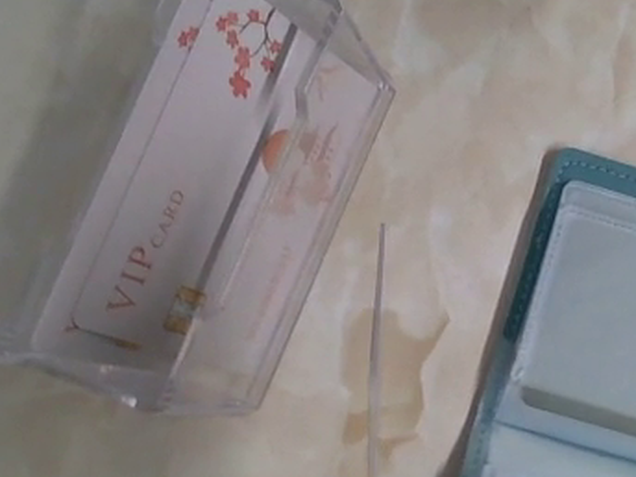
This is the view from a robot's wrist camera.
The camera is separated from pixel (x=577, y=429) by 19.2 centimetres.
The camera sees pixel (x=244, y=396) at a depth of 20.6 centimetres.
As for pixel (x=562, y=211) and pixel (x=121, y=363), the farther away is pixel (x=562, y=211).
